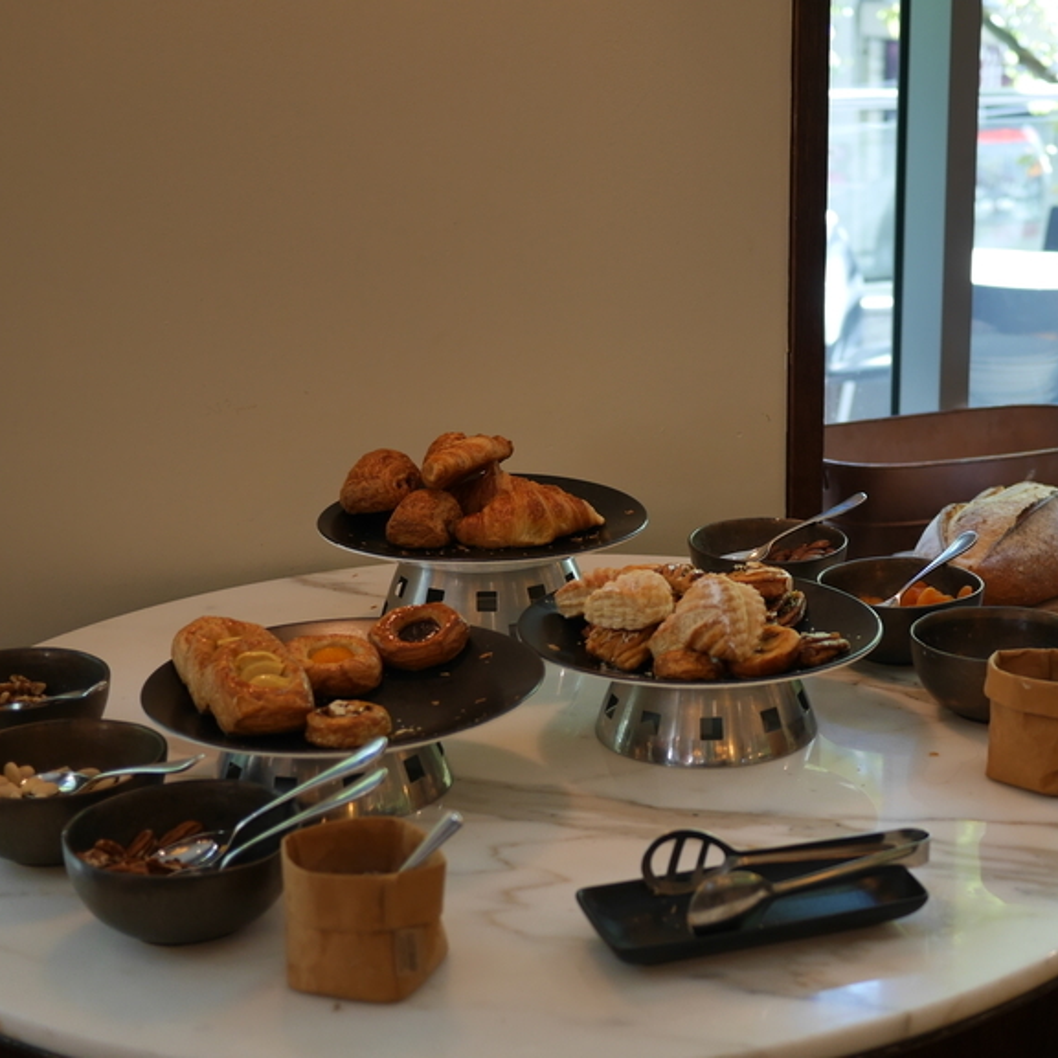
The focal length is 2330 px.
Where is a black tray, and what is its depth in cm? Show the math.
Location: (399, 693)
Endpoints: (149, 715), (540, 678)
Span in pixels = sqrt((540 - 149)**2 + (715 - 678)**2) = 393 px
Real span ~ 30.2 cm
Distance = focal length * real span / span in pixels = 2330 * 30.2 / 393 = 179.0 cm
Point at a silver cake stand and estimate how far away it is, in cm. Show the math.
Location: (715, 702)
Endpoints: (529, 647), (877, 643)
Span in pixels = sqrt((877 - 529)**2 + (647 - 643)**2) = 348 px
Real span ~ 28.3 cm
Distance = focal length * real span / span in pixels = 2330 * 28.3 / 348 = 189.5 cm
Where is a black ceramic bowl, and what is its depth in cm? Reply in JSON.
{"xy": [43, 754], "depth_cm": 173.0}
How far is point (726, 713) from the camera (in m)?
1.902
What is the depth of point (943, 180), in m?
3.045
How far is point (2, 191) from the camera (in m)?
2.133
